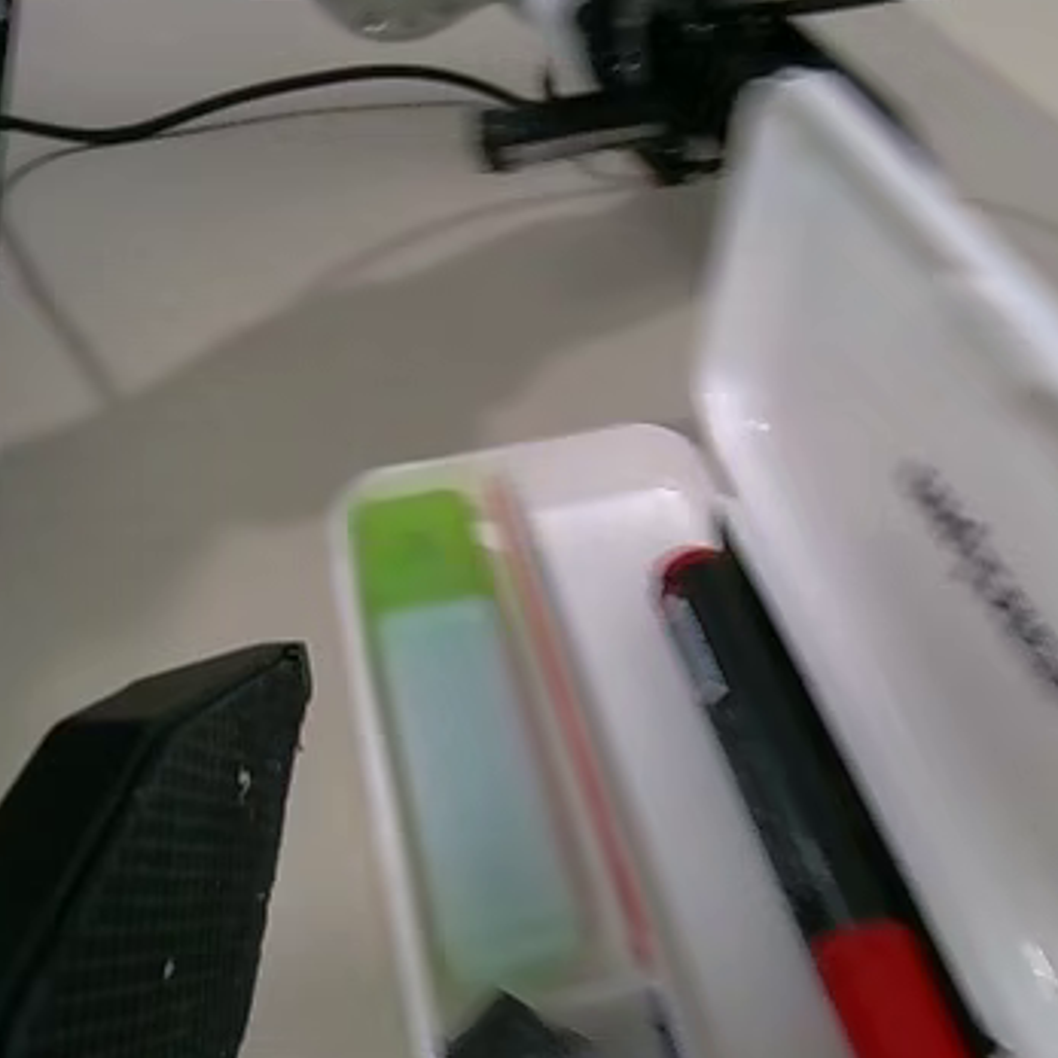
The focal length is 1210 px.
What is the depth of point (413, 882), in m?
0.230
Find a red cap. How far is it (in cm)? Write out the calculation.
Position in the image: (907, 1044)
Edges: (856, 1053), (950, 1010)
Size in pixels = √((950 - 856)² + (1053 - 1010)²) = 103 px
True size ≈ 1.7 cm
Distance = focal length × true size / size in pixels = 1210 × 1.7 / 103 = 20.0 cm
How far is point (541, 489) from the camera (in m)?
0.299
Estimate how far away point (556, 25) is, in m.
0.286
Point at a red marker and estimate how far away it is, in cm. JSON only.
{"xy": [879, 983], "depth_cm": 19.7}
